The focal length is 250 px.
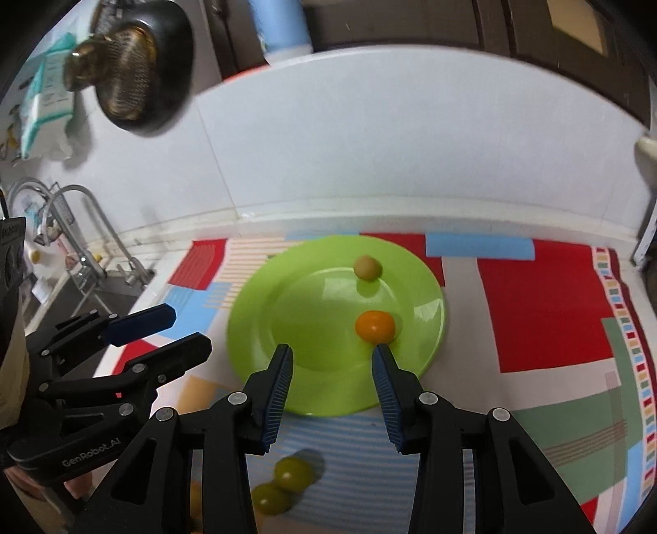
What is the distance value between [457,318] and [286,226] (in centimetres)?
24.9

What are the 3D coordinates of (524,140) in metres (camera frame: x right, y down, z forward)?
(0.222, -0.164, 0.193)

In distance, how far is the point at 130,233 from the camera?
1.459 ft

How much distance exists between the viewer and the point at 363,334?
0.691 ft

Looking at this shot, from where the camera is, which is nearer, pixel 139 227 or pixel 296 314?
pixel 296 314

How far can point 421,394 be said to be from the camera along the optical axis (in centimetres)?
7.5

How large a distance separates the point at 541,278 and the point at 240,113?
42.1 centimetres

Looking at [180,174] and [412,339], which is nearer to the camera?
[412,339]

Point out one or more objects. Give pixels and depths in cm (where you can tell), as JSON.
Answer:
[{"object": "dark strainer", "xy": [136, 69]}, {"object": "lime green plate", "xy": [287, 311], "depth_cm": 26.8}, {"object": "small pale yellow-green fruit", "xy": [367, 267], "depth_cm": 27.4}, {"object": "patterned mat", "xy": [546, 311], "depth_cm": 20.3}, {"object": "small orange fruit", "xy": [375, 326], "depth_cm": 20.7}]

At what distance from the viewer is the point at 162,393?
216 millimetres

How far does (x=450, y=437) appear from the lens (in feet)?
0.178

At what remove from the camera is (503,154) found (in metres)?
0.216

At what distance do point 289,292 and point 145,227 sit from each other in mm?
400

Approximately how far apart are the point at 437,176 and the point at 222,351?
1.038ft

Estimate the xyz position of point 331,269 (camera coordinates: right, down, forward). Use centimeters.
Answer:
(-0.1, -1.6, 29.8)

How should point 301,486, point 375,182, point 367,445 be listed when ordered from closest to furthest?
point 301,486, point 367,445, point 375,182

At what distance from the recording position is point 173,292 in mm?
324

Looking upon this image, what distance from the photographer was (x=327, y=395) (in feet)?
0.614
